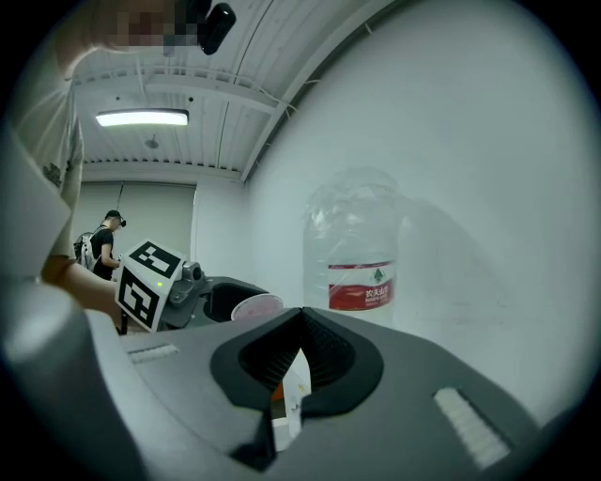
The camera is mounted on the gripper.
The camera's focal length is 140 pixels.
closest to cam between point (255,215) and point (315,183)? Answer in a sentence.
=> The nearer to the camera, of point (255,215) and point (315,183), is point (315,183).
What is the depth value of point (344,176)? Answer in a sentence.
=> The depth at point (344,176) is 0.354 meters.
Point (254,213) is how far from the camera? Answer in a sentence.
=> Point (254,213) sits 2.354 meters from the camera.
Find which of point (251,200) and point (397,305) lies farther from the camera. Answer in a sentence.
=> Between point (251,200) and point (397,305), the one lying at greater depth is point (251,200).
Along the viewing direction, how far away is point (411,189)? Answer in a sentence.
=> The z-distance from the camera to point (411,189) is 0.458 meters.
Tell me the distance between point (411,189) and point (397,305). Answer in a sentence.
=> Going straight from point (411,189) to point (397,305) covers 0.459 meters.
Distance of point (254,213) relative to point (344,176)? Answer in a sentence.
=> The distance of point (344,176) from point (254,213) is about 2.233 meters.
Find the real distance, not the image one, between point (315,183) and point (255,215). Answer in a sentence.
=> Point (255,215) lies at a distance from point (315,183) of about 1.517 meters.
